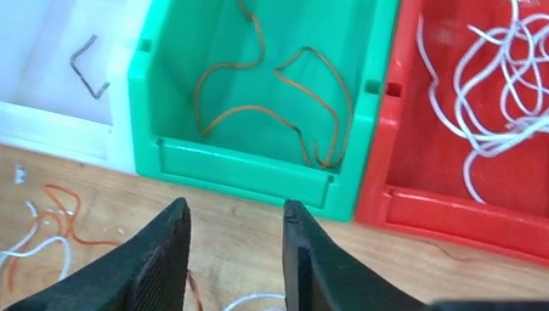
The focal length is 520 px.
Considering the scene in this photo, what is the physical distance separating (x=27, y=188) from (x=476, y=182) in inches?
10.72

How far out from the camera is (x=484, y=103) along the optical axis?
310 mm

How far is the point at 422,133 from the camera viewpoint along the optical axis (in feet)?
1.01

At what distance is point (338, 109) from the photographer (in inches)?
12.46

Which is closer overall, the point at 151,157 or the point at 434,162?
the point at 151,157

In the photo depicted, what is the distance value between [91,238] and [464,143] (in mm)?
228

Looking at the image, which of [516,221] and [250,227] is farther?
[250,227]

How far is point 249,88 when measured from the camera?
0.33 meters

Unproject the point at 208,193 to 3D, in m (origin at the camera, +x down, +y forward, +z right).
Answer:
(0.023, 0.314, -0.040)

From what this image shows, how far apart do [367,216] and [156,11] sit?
0.15 m

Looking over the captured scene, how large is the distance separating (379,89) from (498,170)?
105 millimetres

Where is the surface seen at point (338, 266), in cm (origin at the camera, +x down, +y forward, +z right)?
(2.0, 9.6, 1.2)

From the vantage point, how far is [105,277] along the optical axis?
0.09m

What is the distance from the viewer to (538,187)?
0.29 m

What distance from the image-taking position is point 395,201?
0.26m

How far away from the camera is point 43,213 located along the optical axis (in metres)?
0.32

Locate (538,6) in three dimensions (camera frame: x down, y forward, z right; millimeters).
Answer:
(-92, 323, 162)

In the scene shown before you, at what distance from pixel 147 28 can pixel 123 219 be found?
0.12 metres

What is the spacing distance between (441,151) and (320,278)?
23.4cm

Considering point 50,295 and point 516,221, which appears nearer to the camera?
point 50,295

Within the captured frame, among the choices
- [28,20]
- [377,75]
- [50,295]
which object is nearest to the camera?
[50,295]

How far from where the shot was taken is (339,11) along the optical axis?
335 mm

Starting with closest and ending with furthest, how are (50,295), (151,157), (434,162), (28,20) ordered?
(50,295)
(151,157)
(434,162)
(28,20)
